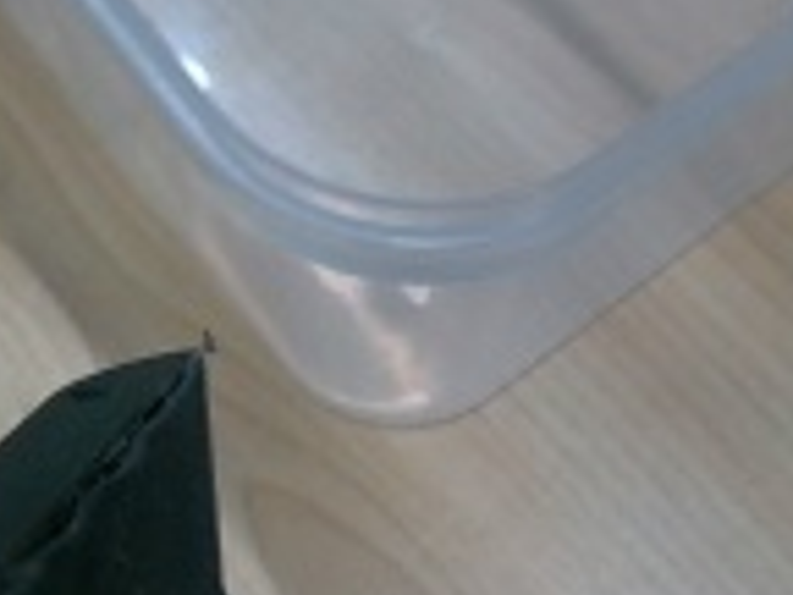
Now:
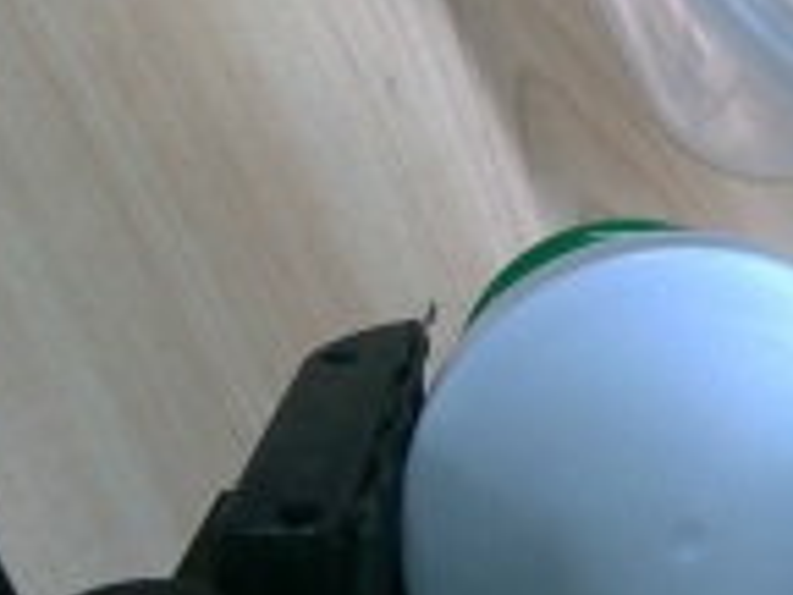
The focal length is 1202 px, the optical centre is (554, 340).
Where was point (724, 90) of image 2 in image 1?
[365, 350]
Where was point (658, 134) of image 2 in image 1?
[308, 403]
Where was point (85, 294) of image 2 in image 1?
out of view
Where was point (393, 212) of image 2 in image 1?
hidden
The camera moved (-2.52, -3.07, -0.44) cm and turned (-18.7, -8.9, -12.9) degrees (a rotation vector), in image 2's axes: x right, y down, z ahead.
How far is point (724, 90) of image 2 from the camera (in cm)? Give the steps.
In image 1: (365, 350)
Lens distortion: small
With the camera's turn undone = (365, 350) rotated by (18.7, 8.9, 12.9) degrees = (597, -75)
Shift in y = -75 - 90 = -165 px
Pixels from centre = -75 - 340 = -415 px
Depth = (focal length * move down - pixels from centre * move ahead) / shift = (1202 * (-3.07) - (-415) * (-0.44)) / (-165) = (-3690.14 - 182.6) / (-165) = -3872.74 / (-165) = 23.5 cm
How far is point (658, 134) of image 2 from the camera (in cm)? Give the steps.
In image 1: (308, 403)
Lens distortion: small
With the camera's turn undone = (308, 403) rotated by (18.7, 8.9, 12.9) degrees = (529, -30)
Shift in y = -30 - 134 = -164 px
Pixels from centre = -30 - 340 = -370 px
Depth = (focal length * move down - pixels from centre * move ahead) / shift = (1202 * (-3.07) - (-370) * (-0.44)) / (-164) = (-3690.14 - 162.8) / (-164) = -3852.94 / (-164) = 23.5 cm
